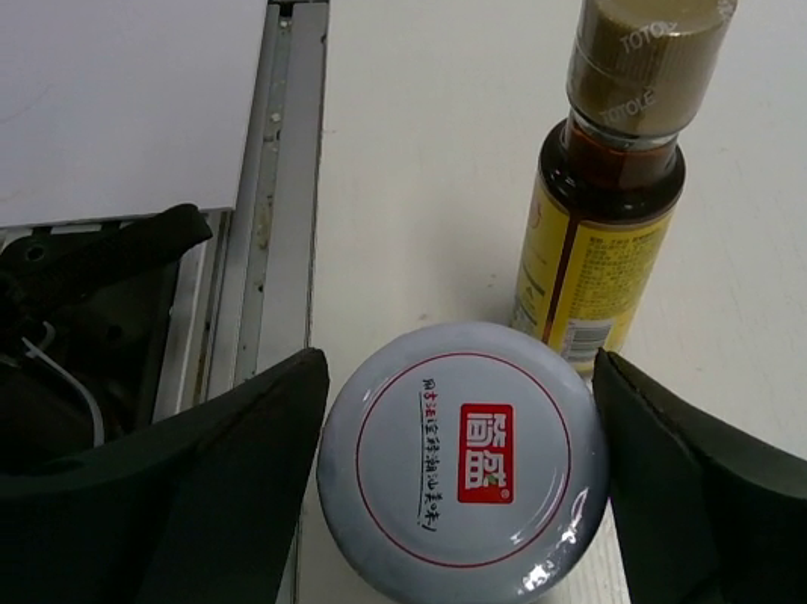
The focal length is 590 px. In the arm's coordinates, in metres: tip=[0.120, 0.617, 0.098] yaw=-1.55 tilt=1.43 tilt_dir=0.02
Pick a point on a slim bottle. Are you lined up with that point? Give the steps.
Slim bottle: pixel (659, 2)
Where the gripper would land if lowered vertically: (459, 360)
Error right in the picture: about 0.037 m
Error up in the picture: about 0.036 m
Picture right, in the arm's axes = (cos(yaw), sin(yaw)) = (cos(-1.55), sin(-1.55)) = (0.021, -1.000)
Picture up, in the arm's axes = (-sin(yaw), cos(yaw)) = (1.000, 0.021)
Move = error right * picture right + error up * picture up = 0.037 * (0.021, -1.000) + 0.036 * (1.000, 0.021) = (0.037, -0.036) m
Goal = tip + move = (0.120, 0.617) + (0.037, -0.036) = (0.157, 0.581) m
Length of the move = sqrt(0.037^2 + (-0.036)^2) = 0.052 m
Lined up (within 0.02 m)? 0.052 >= 0.02, so no
